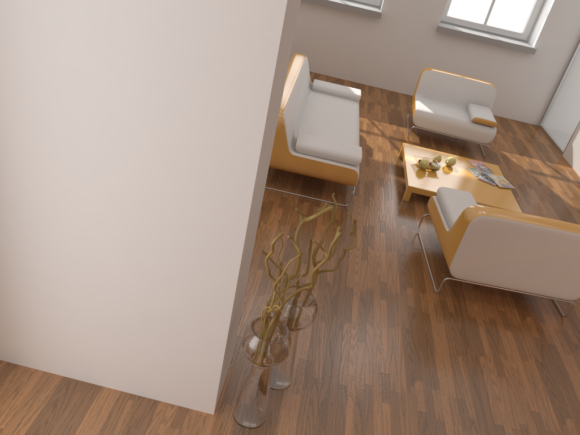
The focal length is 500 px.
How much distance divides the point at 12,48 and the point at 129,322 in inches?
42.6

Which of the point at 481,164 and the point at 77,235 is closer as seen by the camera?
the point at 77,235

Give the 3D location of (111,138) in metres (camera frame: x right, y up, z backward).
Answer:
(-0.58, 0.25, -1.62)

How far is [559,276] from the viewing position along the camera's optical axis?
10.4 ft

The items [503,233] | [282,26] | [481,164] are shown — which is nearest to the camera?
[282,26]

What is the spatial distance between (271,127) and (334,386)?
1.43 metres

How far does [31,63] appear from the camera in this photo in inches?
60.4

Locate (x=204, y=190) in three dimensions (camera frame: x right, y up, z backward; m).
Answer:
(-0.28, 0.09, -1.67)

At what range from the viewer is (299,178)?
14.3 ft

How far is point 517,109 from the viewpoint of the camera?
718cm

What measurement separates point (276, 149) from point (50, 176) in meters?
2.32

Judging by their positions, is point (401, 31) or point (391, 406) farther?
point (401, 31)

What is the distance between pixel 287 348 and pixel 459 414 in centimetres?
111

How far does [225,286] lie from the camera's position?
73.3 inches

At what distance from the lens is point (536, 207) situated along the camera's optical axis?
482cm

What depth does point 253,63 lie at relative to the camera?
143cm

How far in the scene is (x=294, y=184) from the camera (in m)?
4.25

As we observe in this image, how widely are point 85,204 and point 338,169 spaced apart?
2.45m

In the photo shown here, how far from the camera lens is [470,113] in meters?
5.66

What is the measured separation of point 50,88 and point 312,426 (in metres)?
1.76

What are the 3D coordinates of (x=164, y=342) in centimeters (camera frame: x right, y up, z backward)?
(-51, -51, -206)

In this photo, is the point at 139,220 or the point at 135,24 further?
the point at 139,220

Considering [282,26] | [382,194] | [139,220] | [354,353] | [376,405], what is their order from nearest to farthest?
[282,26]
[139,220]
[376,405]
[354,353]
[382,194]
